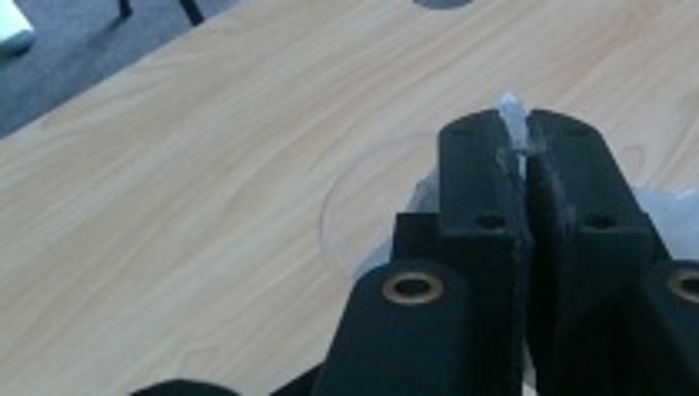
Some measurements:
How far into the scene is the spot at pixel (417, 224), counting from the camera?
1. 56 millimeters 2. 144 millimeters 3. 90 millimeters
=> 3.
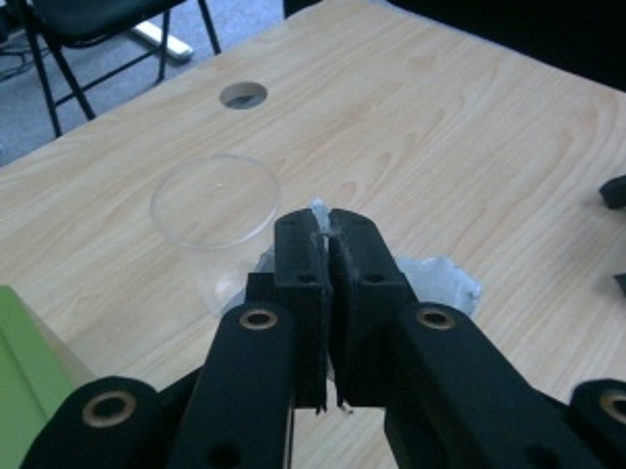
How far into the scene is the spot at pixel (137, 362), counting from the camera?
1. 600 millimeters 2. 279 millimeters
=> 2.
